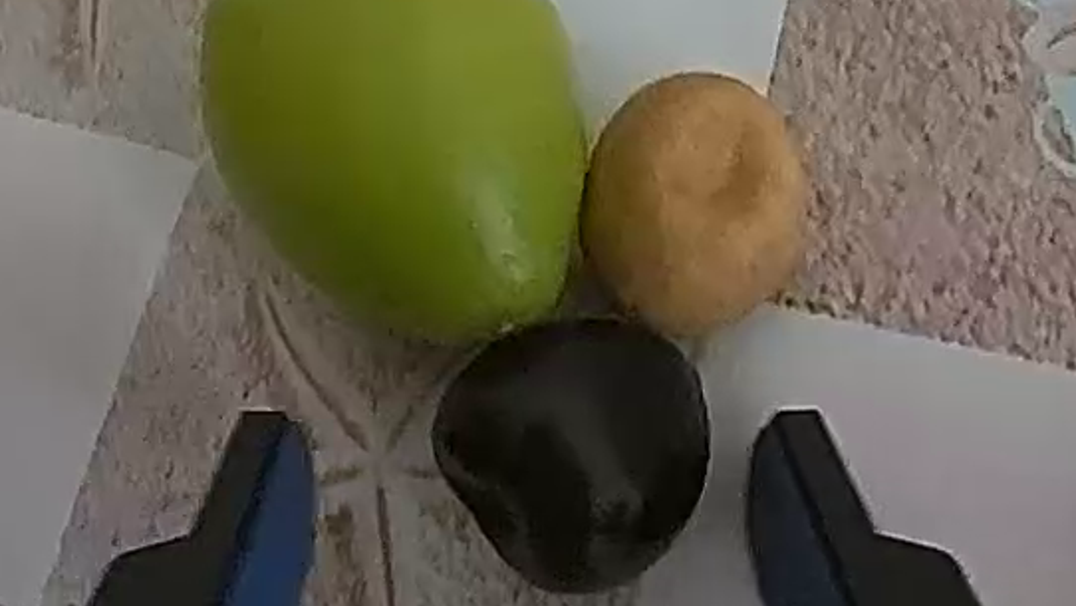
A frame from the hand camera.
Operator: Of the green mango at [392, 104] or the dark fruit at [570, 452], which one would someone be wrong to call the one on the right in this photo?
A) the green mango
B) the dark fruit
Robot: A) the green mango
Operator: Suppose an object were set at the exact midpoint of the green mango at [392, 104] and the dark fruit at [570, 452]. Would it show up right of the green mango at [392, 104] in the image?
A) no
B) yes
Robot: B) yes
